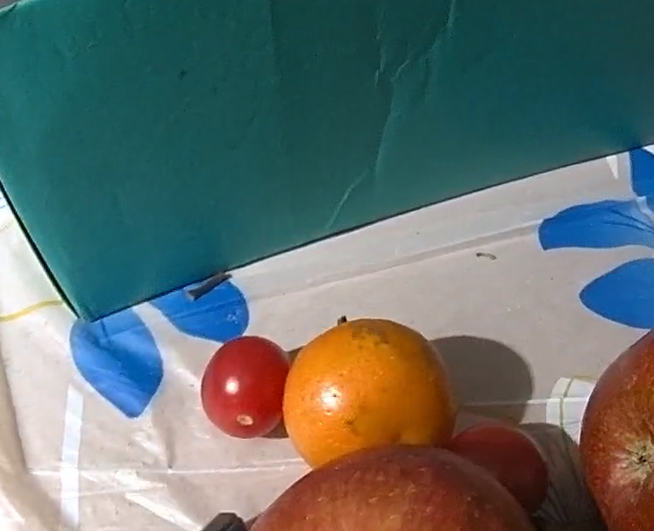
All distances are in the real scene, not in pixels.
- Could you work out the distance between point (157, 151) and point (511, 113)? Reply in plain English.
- In the real scene, point (157, 151) and point (511, 113) are separated by 11.3 centimetres, point to point.
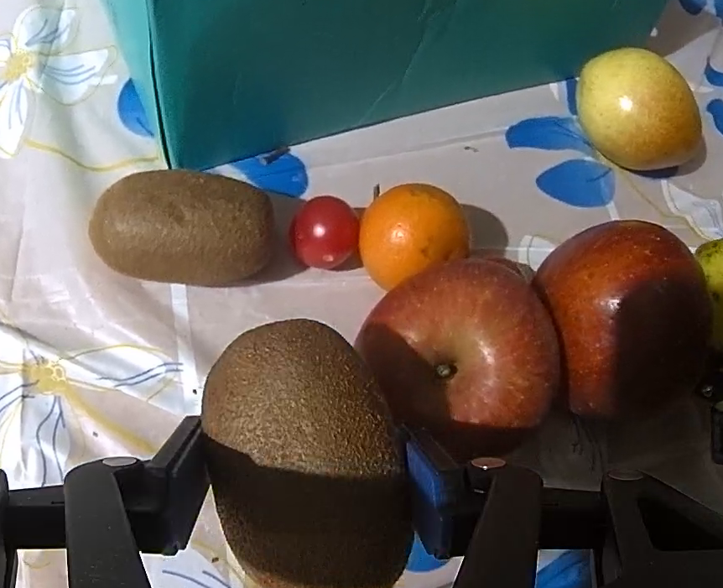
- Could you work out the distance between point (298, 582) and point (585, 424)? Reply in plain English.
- In the real scene, point (298, 582) and point (585, 424) are separated by 14.4 centimetres, point to point.
